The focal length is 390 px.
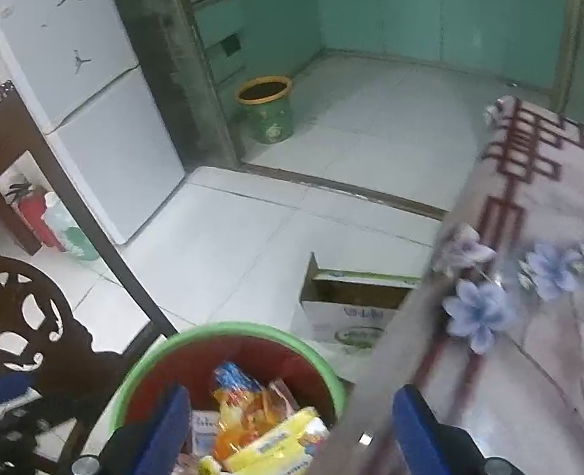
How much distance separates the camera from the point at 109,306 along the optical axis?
4.411ft

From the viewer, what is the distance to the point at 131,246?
1539 millimetres

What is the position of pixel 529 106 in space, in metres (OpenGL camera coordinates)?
(0.338, 0.203, -0.465)

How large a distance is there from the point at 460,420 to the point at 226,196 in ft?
4.903

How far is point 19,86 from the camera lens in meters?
0.978

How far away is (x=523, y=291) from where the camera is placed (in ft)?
0.928

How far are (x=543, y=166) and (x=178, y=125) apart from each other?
63.05 inches

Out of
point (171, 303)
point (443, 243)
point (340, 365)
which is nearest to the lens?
point (443, 243)

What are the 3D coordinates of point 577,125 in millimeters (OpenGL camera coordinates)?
(408, 179, -435)

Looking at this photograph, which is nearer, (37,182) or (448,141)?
(37,182)

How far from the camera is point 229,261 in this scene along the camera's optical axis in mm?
1379

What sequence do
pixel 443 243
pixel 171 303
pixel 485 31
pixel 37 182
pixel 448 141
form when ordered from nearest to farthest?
pixel 443 243 → pixel 171 303 → pixel 37 182 → pixel 448 141 → pixel 485 31

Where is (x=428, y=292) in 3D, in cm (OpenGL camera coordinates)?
(11.3, -4.3, -30.8)

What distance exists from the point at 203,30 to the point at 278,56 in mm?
673

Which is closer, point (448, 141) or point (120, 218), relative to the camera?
point (120, 218)

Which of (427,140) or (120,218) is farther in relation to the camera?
(427,140)

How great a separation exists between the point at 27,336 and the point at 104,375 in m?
0.164

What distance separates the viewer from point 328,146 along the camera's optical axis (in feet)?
5.766

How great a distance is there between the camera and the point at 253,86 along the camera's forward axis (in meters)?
1.827

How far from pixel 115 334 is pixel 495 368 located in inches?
51.06

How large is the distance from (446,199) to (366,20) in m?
1.539

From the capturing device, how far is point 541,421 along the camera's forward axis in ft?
0.685

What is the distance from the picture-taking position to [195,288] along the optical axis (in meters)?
1.320
